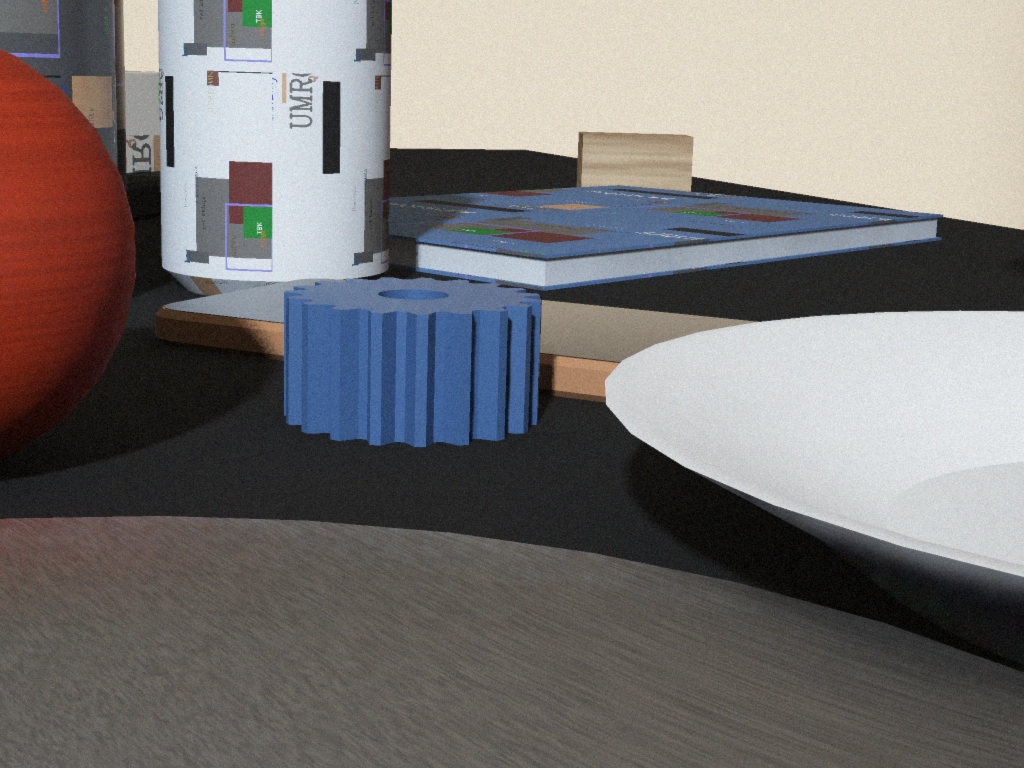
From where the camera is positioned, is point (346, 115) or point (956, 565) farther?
point (346, 115)

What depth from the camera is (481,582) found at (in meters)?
0.151

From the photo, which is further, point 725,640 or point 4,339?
point 4,339

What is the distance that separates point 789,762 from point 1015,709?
0.062ft

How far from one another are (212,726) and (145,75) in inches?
30.36

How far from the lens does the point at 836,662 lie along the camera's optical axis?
133 millimetres

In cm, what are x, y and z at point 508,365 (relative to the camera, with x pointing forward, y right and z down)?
(26.9, -0.1, -0.3)

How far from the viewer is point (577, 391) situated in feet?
0.984

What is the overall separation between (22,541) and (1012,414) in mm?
166

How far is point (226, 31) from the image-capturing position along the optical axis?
0.397 meters

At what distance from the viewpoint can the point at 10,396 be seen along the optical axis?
0.212m

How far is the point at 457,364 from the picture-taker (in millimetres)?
259

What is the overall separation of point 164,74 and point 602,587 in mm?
301

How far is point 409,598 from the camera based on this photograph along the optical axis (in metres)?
0.149

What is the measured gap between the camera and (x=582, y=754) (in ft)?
0.412

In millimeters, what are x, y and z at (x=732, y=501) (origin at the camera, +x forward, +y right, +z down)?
(232, 33, 18)

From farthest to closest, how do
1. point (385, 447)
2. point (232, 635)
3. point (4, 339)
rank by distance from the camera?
point (385, 447)
point (4, 339)
point (232, 635)
